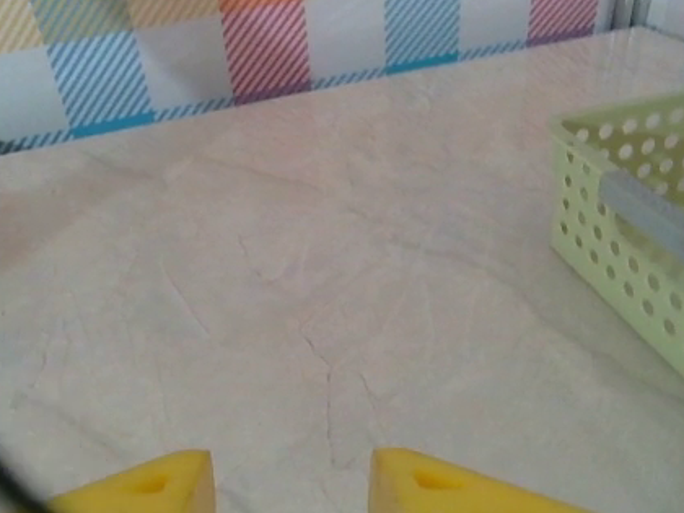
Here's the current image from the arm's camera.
Question: Is it the case that the spot at pixel (65, 196) lies farther from the camera than the yellow-green basket @ (679, 272)? Return a boolean.
Answer: True

Question: What's the distance between the yellow-green basket @ (679, 272) and the spot at pixel (306, 512)? Answer in a sentence.
Answer: They're about 18.8 cm apart.

Question: How far from the camera would you say the spot at pixel (676, 173) is? Tell me briefly.
Answer: About 40.1 cm.

Question: Could you check which is nearer to the camera, the spot at pixel (235, 217) or the spot at pixel (284, 132)? Answer in a sentence.
Answer: The spot at pixel (235, 217) is closer.

Question: Not the pixel distance, the real one: how far is the spot at pixel (676, 173) from the spot at pixel (240, 342)? Answer in a sentence.
Answer: It's about 27.9 cm.

Question: depth from camera for the spot at pixel (416, 388)
Tell me briefly.
Answer: 31.6 cm or so.

Question: Report the depth value at the spot at pixel (306, 512). Tell me briefly.
Answer: Depth: 26.5 cm.

